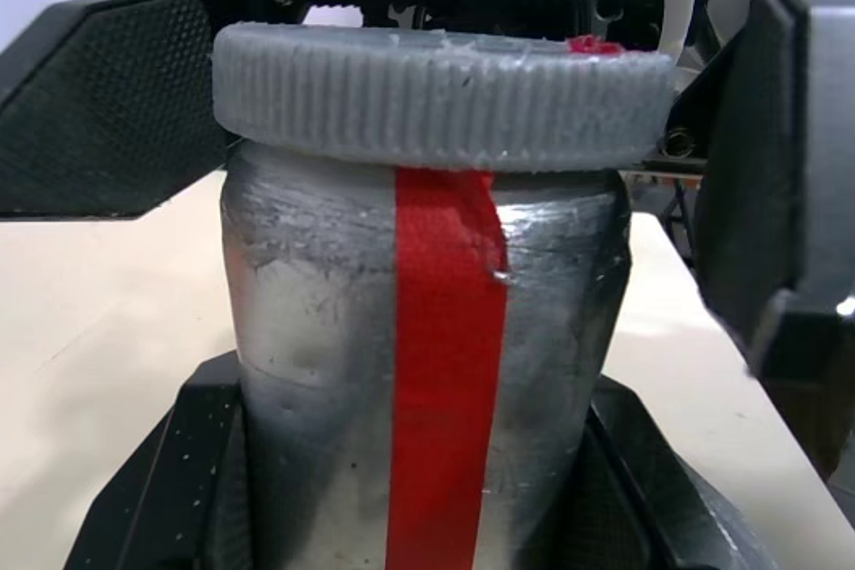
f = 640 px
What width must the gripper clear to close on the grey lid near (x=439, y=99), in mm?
Around 12 millimetres across.
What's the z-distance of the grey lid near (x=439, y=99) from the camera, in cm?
That's 5.4 centimetres.
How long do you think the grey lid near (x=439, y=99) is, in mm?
around 44 millimetres
